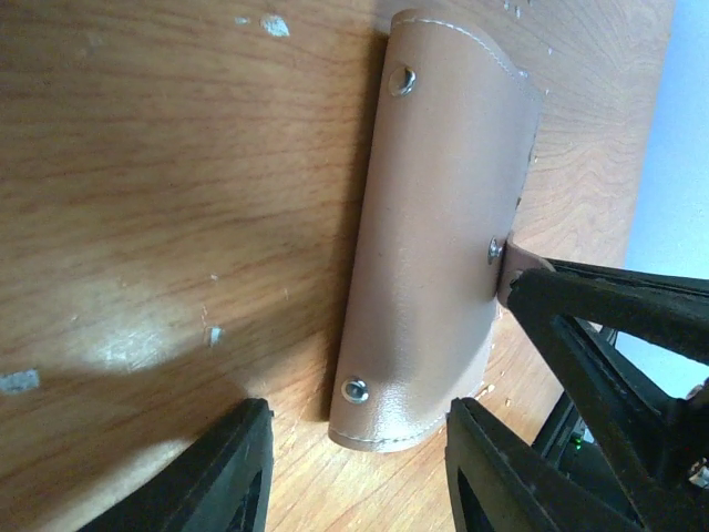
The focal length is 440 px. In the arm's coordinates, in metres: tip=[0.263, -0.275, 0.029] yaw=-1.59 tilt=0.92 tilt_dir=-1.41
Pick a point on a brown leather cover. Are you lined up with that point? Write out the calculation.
Brown leather cover: at (454, 141)
Spot straight below the gripper: (294, 395)
Error right in the picture ≈ 0.032 m
Error up in the picture ≈ 0.060 m
Picture right, in the arm's axes = (cos(yaw), sin(yaw)) = (cos(-1.59), sin(-1.59)) = (-0.019, -1.000)
Picture up, in the arm's axes = (-sin(yaw), cos(yaw)) = (1.000, -0.019)
Move = error right · picture right + error up · picture up = 0.032 · (-0.019, -1.000) + 0.060 · (1.000, -0.019) = (0.059, -0.033) m
Goal = tip + move = (0.263, -0.275) + (0.059, -0.033) = (0.322, -0.308) m
Length of the move = √(0.059² + (-0.033)²) = 0.068 m
Lined up (within 0.02 m)? 0.068 ≥ 0.02, so no
